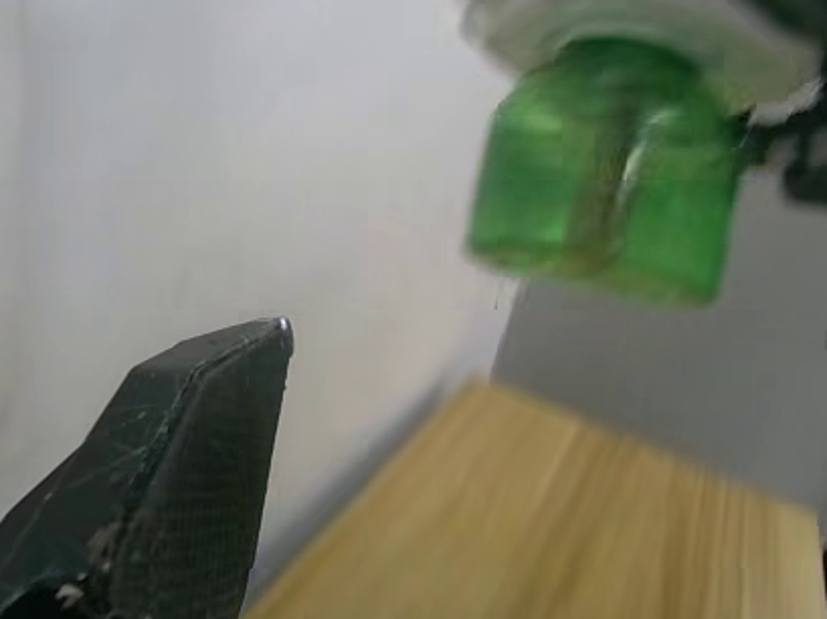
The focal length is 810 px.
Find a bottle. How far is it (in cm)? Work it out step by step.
Pixel: (611, 156)
Edges: (489, 140), (734, 189)
Apparent size = sqrt((734 - 489)^2 + (189 - 140)^2) = 250 px
Real size: about 3.9 cm
Distance from the camera = focal length * real size / apparent size = 810 * 3.9 / 250 = 12.6 cm
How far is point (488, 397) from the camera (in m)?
0.613
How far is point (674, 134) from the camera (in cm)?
11.6
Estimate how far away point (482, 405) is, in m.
0.597
